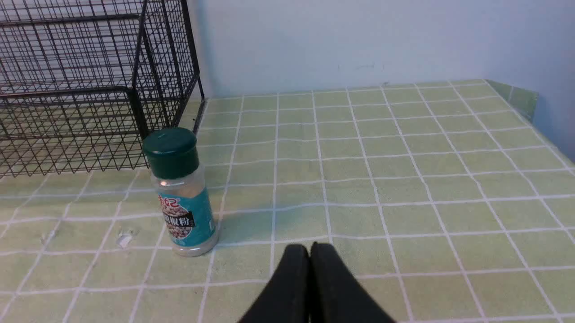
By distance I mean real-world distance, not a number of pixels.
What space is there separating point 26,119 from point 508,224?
1.906 ft

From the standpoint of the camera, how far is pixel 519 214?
355mm

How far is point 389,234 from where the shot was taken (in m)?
0.343

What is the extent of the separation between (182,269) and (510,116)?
0.414 m

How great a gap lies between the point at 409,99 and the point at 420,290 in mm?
313

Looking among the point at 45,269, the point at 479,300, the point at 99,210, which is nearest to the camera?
the point at 479,300

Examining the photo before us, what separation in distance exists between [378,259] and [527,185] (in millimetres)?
177

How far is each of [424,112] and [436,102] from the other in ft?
0.109

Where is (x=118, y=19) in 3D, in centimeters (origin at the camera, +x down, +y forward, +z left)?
(-13.2, 35.9, 15.5)

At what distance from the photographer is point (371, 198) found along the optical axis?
38.1cm

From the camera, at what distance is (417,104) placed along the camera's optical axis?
0.531 metres

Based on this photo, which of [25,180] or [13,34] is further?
[13,34]

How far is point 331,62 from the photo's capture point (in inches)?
22.20

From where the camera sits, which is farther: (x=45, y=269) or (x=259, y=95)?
(x=259, y=95)

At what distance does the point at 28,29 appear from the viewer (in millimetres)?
517

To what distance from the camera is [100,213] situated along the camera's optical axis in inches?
15.14

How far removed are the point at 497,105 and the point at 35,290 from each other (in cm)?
53.0

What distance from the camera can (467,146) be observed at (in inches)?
17.58

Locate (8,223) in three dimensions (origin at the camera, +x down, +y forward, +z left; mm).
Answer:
(50, 378, 266)

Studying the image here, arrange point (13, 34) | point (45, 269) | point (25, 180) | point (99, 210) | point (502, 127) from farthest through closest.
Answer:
1. point (13, 34)
2. point (502, 127)
3. point (25, 180)
4. point (99, 210)
5. point (45, 269)

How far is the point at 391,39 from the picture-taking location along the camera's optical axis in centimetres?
54.9

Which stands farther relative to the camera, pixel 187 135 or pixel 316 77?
pixel 316 77

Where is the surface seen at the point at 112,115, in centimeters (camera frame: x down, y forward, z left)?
(-6.8, 52.4, 23.5)
